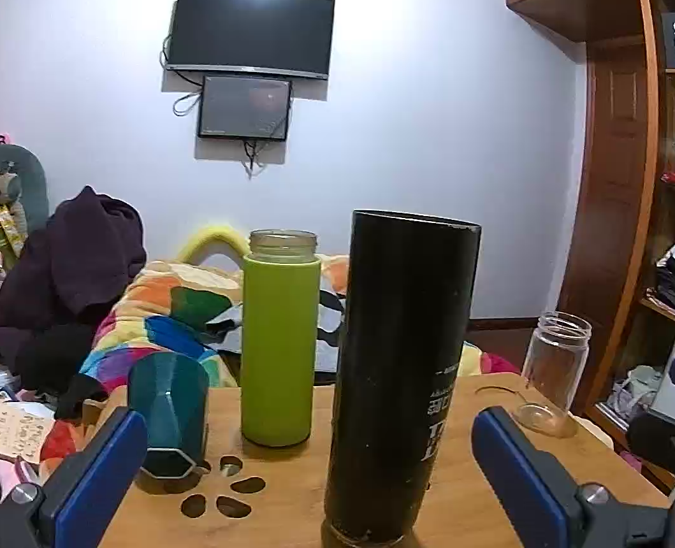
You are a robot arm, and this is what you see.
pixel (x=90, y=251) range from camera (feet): 3
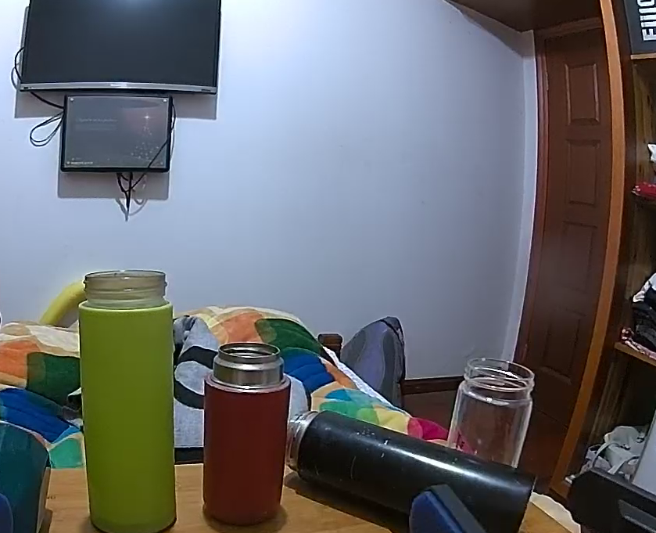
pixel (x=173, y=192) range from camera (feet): 6
